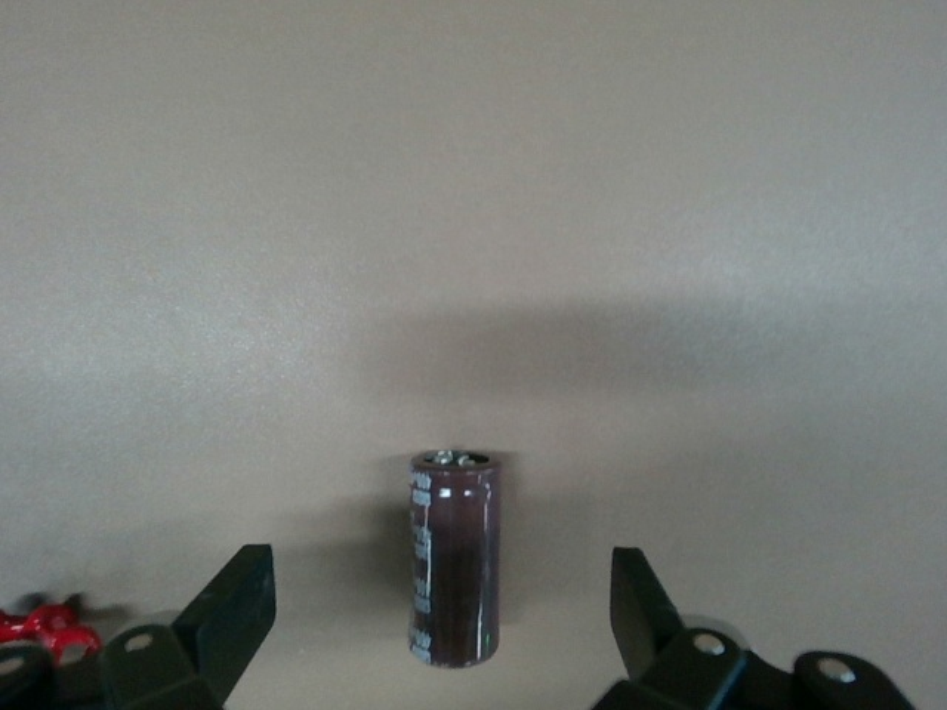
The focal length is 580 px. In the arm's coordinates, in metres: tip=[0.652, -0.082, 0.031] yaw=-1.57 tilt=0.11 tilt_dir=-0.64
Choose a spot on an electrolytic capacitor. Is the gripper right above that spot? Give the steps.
Electrolytic capacitor: pixel (455, 484)
Going straight down, the gripper lands at: (442, 568)
Error right in the image ~ 0.004 m
Error up in the image ~ 0.025 m
Image right, in the arm's axes = (cos(yaw), sin(yaw)) = (cos(-1.57), sin(-1.57)) = (0.001, -1.000)
Image up, in the arm's axes = (-sin(yaw), cos(yaw)) = (1.000, 0.001)
Move = error right * image right + error up * image up = 0.004 * (0.001, -1.000) + 0.025 * (1.000, 0.001) = (0.025, -0.004) m
Target = tip + move = (0.652, -0.082) + (0.025, -0.004) = (0.677, -0.086) m
Length of the move = sqrt(0.025**2 + (-0.004)**2) = 0.025 m
Lined up (within 0.02 m)? 0.025 >= 0.02, so no
